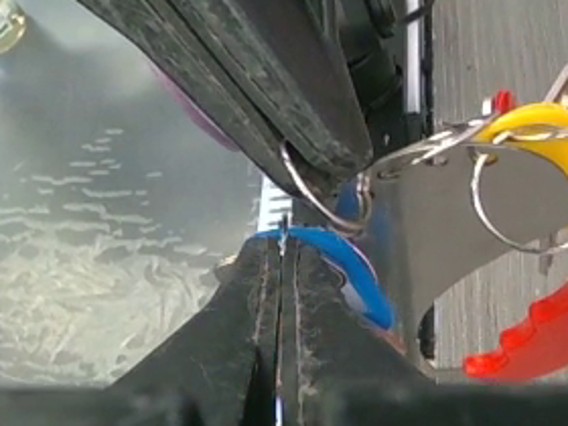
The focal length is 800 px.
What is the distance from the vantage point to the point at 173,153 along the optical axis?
690 millimetres

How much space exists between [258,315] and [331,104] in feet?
0.158

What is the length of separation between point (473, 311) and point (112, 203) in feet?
1.056

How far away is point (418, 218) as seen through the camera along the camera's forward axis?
0.157 metres

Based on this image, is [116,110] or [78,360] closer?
[78,360]

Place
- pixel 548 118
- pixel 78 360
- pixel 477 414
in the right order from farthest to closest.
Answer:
pixel 78 360 > pixel 548 118 > pixel 477 414

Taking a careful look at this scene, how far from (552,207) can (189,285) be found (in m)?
0.486

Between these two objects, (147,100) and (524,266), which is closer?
(524,266)

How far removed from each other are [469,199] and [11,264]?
2.006 feet

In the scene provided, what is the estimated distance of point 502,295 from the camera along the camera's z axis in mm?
536

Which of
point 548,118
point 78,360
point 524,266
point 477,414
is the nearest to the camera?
point 477,414

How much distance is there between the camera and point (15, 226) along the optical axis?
28.29 inches

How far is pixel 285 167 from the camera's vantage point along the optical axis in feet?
0.450

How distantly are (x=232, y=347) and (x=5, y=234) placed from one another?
26.54 inches

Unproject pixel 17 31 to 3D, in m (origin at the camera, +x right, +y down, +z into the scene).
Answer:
(-0.279, -0.190, 0.825)

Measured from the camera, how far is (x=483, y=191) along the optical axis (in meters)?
0.156

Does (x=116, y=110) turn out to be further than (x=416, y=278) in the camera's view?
Yes

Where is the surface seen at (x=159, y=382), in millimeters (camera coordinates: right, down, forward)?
(-12, 17, 81)

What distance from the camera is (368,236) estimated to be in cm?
15.4

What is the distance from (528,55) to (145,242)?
34.0 cm

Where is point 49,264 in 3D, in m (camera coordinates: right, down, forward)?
(-0.199, 0.043, 0.685)

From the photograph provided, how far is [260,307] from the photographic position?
106 millimetres

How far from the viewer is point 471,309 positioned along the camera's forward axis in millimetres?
539
